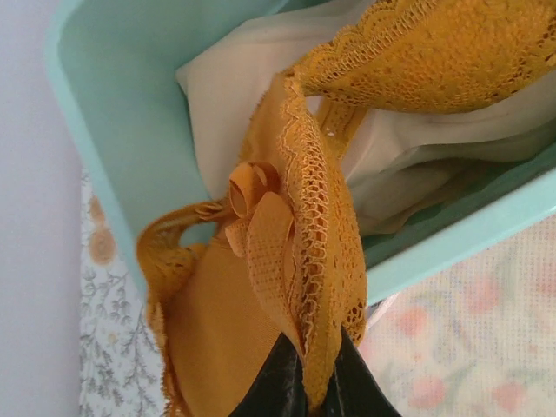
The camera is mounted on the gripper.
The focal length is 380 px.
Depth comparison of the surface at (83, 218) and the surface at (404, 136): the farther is the surface at (83, 218).
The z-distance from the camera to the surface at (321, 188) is 9.0 cm.
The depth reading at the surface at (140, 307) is 38.4 cm.
